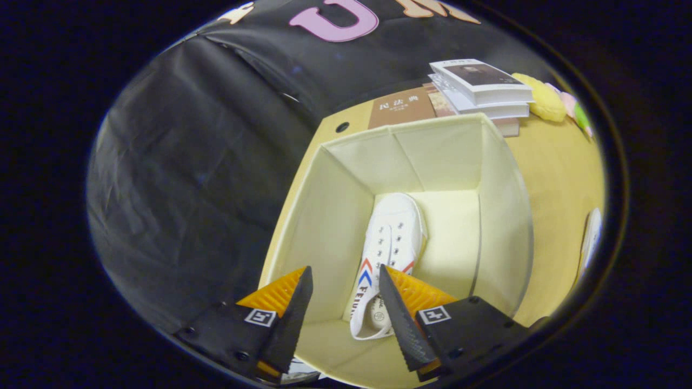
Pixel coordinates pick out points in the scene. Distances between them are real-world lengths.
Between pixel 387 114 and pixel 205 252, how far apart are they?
79.2 cm

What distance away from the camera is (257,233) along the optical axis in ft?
2.113

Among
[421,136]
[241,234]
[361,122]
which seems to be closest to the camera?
[421,136]

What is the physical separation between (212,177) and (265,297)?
64.1 centimetres

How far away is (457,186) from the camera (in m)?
0.215

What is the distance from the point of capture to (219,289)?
0.481 m

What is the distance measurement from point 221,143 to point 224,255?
494 mm

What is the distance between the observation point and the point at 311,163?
0.651ft

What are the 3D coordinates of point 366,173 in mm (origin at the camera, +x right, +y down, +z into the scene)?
(23, -45, 248)

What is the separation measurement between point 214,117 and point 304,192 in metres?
0.673

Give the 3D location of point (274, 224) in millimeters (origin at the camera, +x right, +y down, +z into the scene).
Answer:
(-318, 113, 703)

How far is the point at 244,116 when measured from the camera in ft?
1.863

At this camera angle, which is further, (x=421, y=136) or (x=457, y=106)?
(x=457, y=106)

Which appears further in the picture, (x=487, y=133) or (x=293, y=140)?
(x=293, y=140)

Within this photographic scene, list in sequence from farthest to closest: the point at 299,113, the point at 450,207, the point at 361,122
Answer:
1. the point at 299,113
2. the point at 361,122
3. the point at 450,207

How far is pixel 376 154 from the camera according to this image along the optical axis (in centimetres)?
20.3

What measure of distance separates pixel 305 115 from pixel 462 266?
34.68 inches

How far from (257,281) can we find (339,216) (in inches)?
25.86

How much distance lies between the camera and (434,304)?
3.00 inches

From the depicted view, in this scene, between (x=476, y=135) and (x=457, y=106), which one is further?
(x=457, y=106)

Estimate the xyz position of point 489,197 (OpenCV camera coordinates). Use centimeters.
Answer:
(15.0, -0.5, 14.8)

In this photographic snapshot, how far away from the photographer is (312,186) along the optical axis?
197mm

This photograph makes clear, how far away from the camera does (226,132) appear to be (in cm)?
52.3
